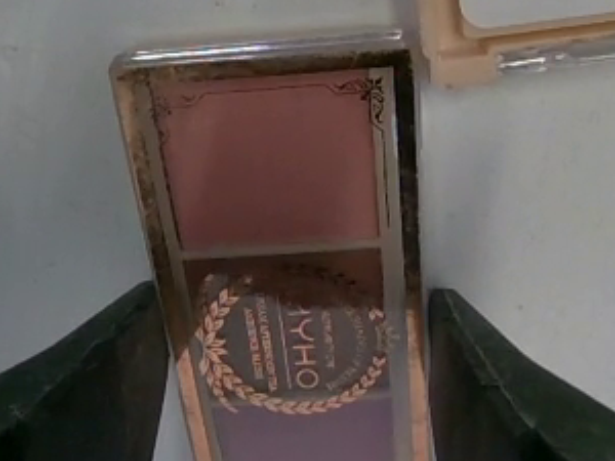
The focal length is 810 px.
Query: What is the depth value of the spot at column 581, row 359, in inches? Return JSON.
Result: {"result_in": 6}
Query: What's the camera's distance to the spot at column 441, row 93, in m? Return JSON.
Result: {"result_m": 0.13}
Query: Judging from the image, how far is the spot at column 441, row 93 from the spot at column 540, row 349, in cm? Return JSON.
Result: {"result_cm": 6}
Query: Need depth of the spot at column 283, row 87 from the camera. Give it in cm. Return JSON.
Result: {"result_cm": 12}
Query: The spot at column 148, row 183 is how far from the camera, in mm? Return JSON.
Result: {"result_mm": 133}
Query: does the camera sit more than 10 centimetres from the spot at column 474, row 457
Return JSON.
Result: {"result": false}
